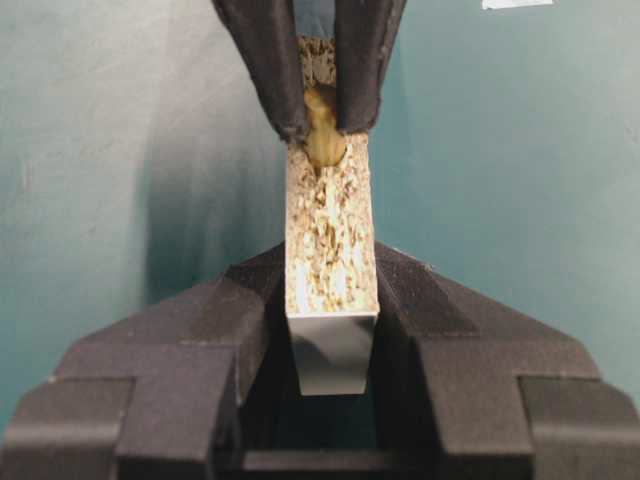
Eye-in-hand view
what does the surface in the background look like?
it's a plain, smooth blue-green surface with a greyish sheen on the left.
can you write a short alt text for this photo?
close-up of dark gripper fingers around a narrow strip with a speckled tan and white face, over a teal surface.
Which sits in front relative to the camera, the point at pixel column 322, row 131 or the point at column 502, row 152? Tell me briefly.
Should be the point at pixel column 322, row 131.
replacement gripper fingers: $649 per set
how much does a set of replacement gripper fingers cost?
$649 per set
Judging by depth only, is the point at column 508, row 455 nearer to the viewer than the point at pixel column 330, row 235?
Yes.
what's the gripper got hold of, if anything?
a narrow piece with a speckled, chipboard-like face
